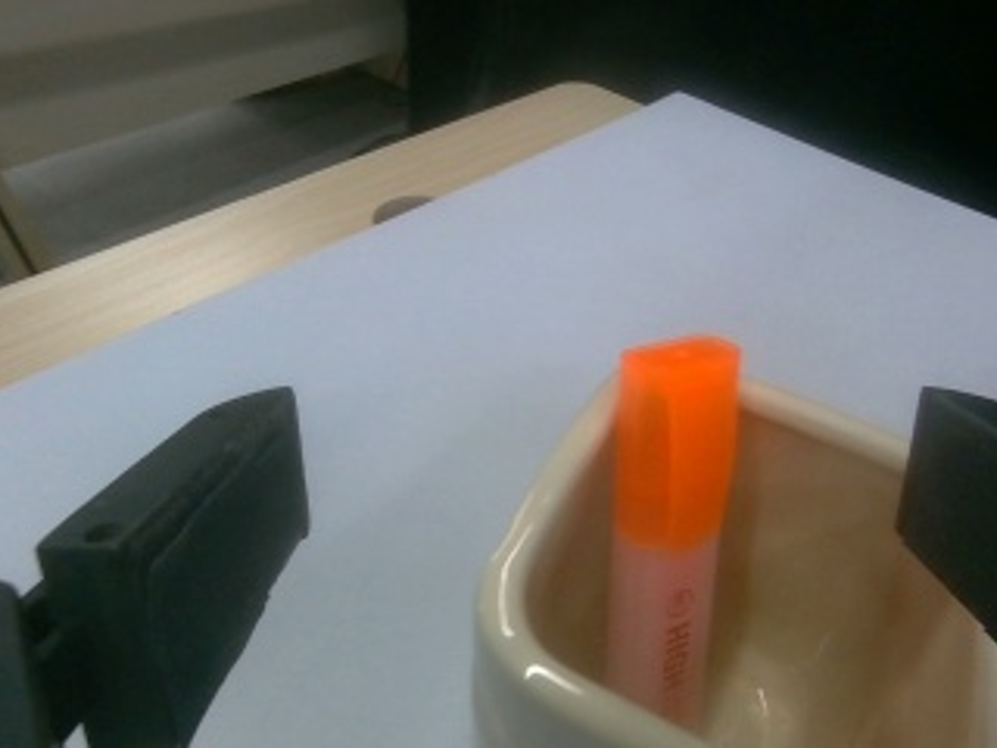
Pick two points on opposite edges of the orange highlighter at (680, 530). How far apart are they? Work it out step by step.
Physical span ≈ 2.2 cm
Opposite edges: (612, 521), (717, 535)
Span in the image = √((717 - 612)² + (535 - 521)²) = 106 px
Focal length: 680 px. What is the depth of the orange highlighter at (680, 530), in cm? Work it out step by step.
Depth = focal length · physical span / span in the image = 680 · 2.2 / 106 = 14.1 cm
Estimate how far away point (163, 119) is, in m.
1.339
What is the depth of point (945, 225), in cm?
40.6
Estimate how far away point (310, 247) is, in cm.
38.6
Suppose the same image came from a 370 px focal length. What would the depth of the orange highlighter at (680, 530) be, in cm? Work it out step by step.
Depth = focal length · physical span / span in the image = 370 · 2.2 / 106 = 7.7 cm
